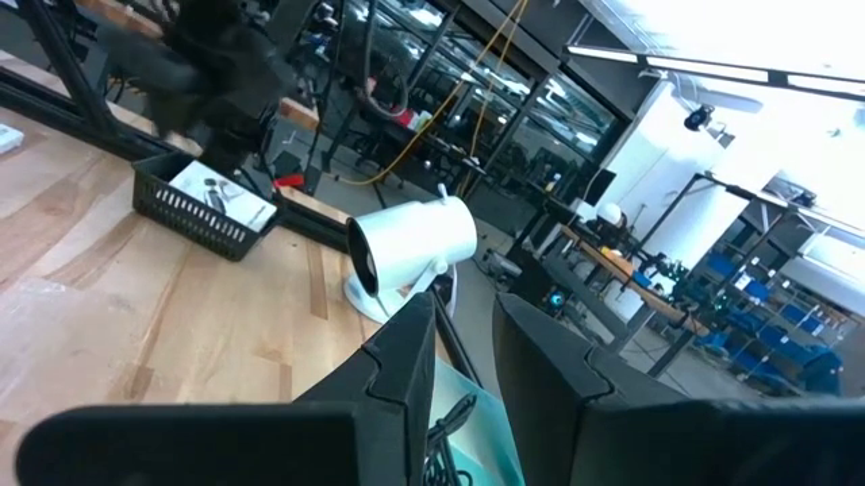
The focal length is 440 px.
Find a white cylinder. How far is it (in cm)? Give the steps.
Position in the image: (415, 234)
Edges: (353, 259), (473, 225)
Apparent size = √((473 - 353)² + (259 - 225)²) = 125 px
Actual size ≈ 17.0 cm
Distance = focal length · actual size / apparent size = 440 · 17.0 / 125 = 59.8 cm
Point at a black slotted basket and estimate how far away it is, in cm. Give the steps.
Position in the image: (164, 203)
Edges: (134, 168), (263, 235)
Apparent size = √((263 - 134)² + (235 - 168)²) = 145 px
Actual size ≈ 14.7 cm
Distance = focal length · actual size / apparent size = 440 · 14.7 / 145 = 44.6 cm
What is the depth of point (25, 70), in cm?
58.8
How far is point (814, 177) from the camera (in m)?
3.864
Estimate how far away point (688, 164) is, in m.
4.245
